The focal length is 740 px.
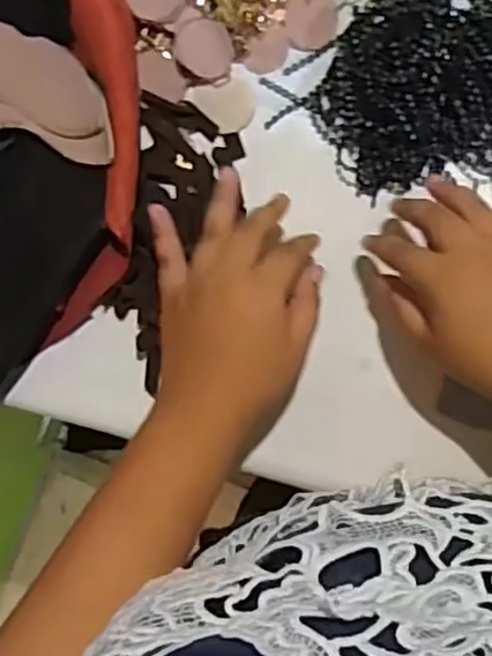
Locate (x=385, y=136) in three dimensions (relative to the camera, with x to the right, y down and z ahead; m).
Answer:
(0.086, -0.116, 0.447)

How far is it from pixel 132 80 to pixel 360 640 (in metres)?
0.366

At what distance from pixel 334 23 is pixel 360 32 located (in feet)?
0.101

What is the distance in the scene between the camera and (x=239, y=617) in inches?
8.73

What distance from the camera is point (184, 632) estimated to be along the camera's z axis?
0.718ft

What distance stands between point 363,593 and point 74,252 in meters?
0.299

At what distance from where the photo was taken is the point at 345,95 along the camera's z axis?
0.459m

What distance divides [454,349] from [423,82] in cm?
16.8

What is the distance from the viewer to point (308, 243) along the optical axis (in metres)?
0.419

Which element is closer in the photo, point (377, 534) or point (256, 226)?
point (377, 534)

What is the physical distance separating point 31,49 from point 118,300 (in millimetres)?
173

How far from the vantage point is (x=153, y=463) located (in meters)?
0.367

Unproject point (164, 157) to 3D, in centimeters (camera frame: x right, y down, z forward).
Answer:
(-5.1, -10.9, 48.7)

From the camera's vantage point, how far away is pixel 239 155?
0.482 metres

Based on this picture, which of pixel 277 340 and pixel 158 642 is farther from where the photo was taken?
pixel 277 340

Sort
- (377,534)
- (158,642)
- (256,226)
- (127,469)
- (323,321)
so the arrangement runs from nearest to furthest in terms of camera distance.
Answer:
(158,642) → (377,534) → (127,469) → (256,226) → (323,321)

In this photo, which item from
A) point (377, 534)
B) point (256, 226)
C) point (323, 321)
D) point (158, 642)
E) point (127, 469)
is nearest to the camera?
point (158, 642)

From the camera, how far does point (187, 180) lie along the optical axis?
1.548ft

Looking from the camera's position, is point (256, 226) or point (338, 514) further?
point (256, 226)

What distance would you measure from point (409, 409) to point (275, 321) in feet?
0.375

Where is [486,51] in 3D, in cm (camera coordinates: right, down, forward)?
(14.4, -16.4, 43.2)

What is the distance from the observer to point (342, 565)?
0.847 feet

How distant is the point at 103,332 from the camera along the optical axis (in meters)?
0.484
